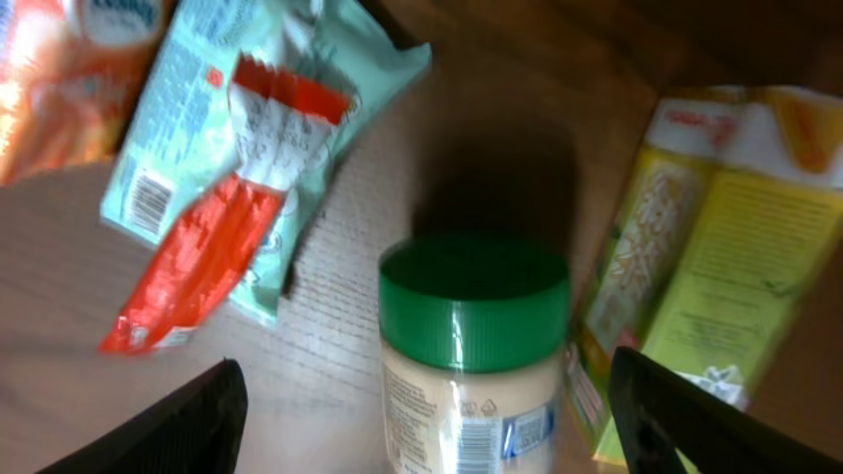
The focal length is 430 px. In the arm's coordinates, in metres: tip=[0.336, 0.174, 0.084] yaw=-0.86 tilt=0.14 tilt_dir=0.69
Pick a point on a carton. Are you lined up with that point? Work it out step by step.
Carton: pixel (711, 265)
Where the gripper would land: (417, 321)
Offset right in the picture ≈ 0.089 m
Offset up in the picture ≈ 0.016 m
Picture right, in the arm's axes = (cos(yaw), sin(yaw)) = (cos(-0.86), sin(-0.86)) = (0.652, -0.758)
Picture up, in the arm's axes = (-sin(yaw), cos(yaw)) = (0.758, 0.652)
Move = offset right × picture right + offset up × picture up = 0.089 × (0.652, -0.758) + 0.016 × (0.758, 0.652) = (0.070, -0.057) m
Goal = tip + move = (0.336, 0.174) + (0.070, -0.057) = (0.406, 0.117) m
Distance to move = √(0.070² + (-0.057)²) = 0.090 m
Lined up (within 0.02 m)? 0.090 ≥ 0.02, so no
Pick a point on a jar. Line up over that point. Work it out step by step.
Jar: pixel (474, 345)
Where the gripper would land: (417, 321)
Offset right in the picture ≈ 0.017 m
Offset up in the picture ≈ -0.005 m
Picture right, in the arm's axes = (cos(yaw), sin(yaw)) = (cos(-0.86), sin(-0.86)) = (0.652, -0.758)
Picture up, in the arm's axes = (-sin(yaw), cos(yaw)) = (0.758, 0.652)
Move = offset right × picture right + offset up × picture up = 0.017 × (0.652, -0.758) + (-0.005) × (0.758, 0.652) = (0.007, -0.016) m
Goal = tip + move = (0.336, 0.174) + (0.007, -0.016) = (0.343, 0.158) m
Distance to move = √(0.007² + (-0.016)²) = 0.017 m
Already lined up (within 0.02 m)? 0.017 < 0.02, so yes
